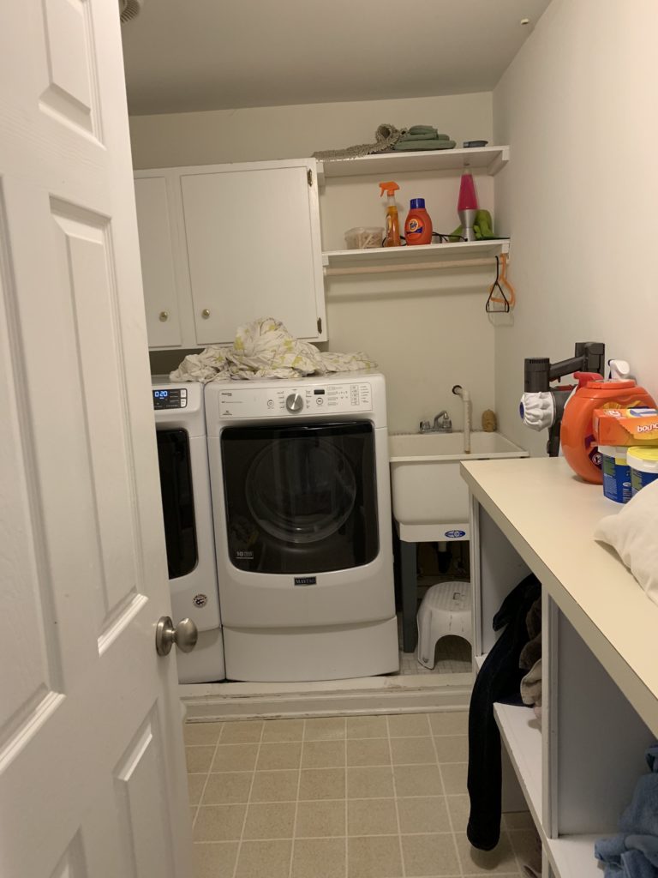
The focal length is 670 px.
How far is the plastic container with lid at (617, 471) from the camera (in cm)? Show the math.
Opposite edges: (613, 446), (618, 503)
Real span ≈ 10.7 cm
Span in pixels = √((618 − 613)² + (503 − 446)²) = 57 px
Distance = focal length × real span ÷ span in pixels = 670 × 10.7 ÷ 57 = 125.8 cm
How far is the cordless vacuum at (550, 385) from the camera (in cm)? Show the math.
Opposite edges: (604, 344), (546, 448)
Real span ≈ 28.1 cm
Span in pixels = √((604 − 546)² + (448 − 344)²) = 119 px
Distance = focal length × real span ÷ span in pixels = 670 × 28.1 ÷ 119 = 158.2 cm
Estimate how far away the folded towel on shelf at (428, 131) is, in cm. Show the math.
Opposite edges: (403, 134), (448, 135)
Real span ≈ 18.3 cm
Span in pixels = √((448 − 403)² + (135 − 134)²) = 45 px
Distance = focal length × real span ÷ span in pixels = 670 × 18.3 ÷ 45 = 272.5 cm
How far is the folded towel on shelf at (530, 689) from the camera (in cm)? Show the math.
Opposite edges: (538, 660), (538, 720)
Real span ≈ 12.2 cm
Span in pixels = 720 − 660 = 60 px
Distance = focal length × real span ÷ span in pixels = 670 × 12.2 ÷ 60 = 136.2 cm
